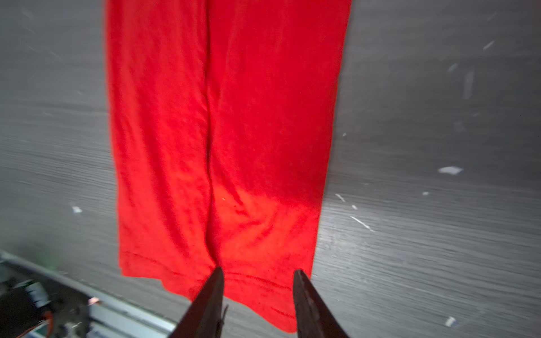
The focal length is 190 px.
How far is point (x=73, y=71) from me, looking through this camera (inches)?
Depth: 9.1 inches.
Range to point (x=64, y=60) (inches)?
Estimated at 9.2 inches.
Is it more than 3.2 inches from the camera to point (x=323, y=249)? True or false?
True.
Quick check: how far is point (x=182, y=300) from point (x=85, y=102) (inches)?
I'd say 10.1 inches.
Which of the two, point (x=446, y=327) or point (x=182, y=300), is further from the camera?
Point (x=182, y=300) is more distant.
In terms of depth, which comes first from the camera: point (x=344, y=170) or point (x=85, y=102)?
Point (x=344, y=170) is in front.
